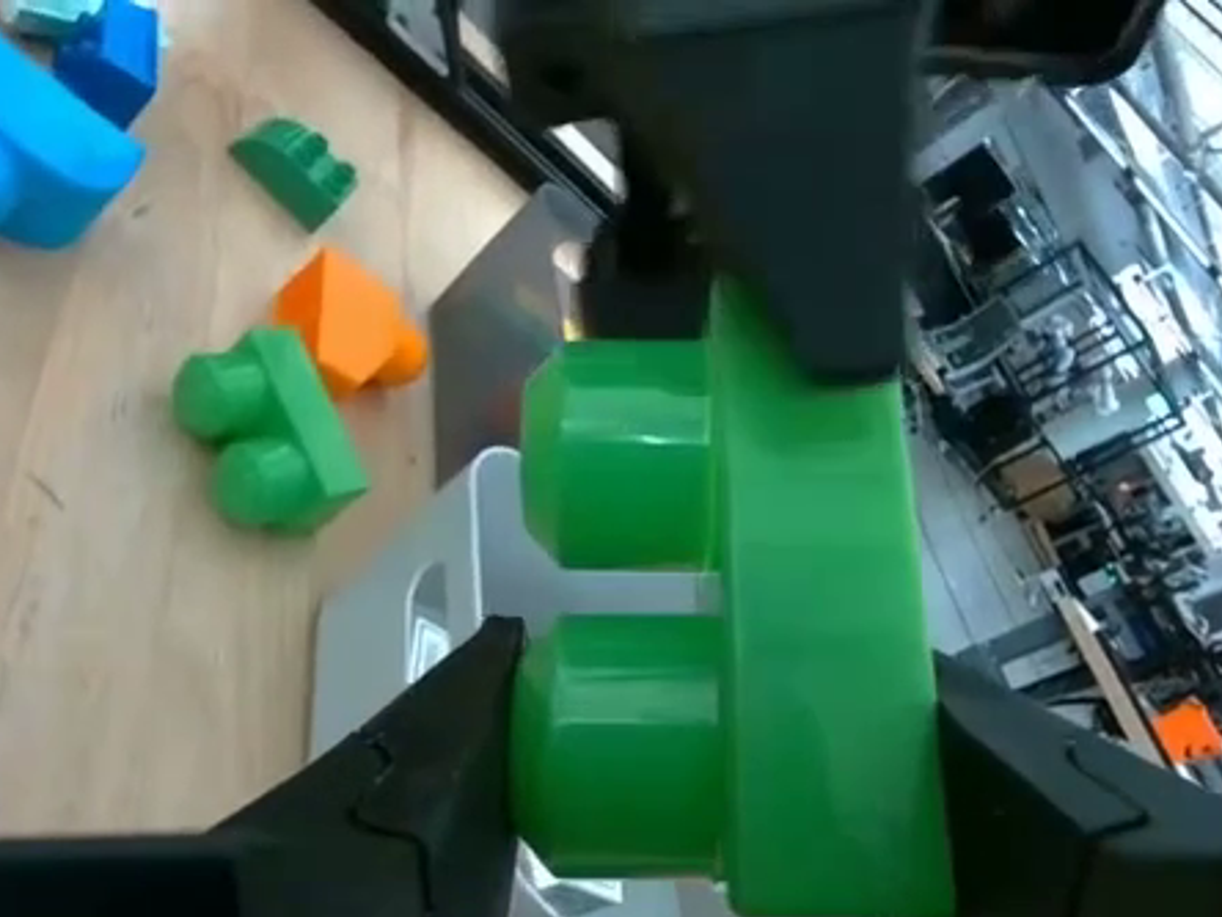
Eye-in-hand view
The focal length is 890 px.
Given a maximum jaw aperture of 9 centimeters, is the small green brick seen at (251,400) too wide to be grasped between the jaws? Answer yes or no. no
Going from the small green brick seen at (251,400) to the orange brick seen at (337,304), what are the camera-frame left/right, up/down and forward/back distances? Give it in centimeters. right: 1, up: 4, forward: 5
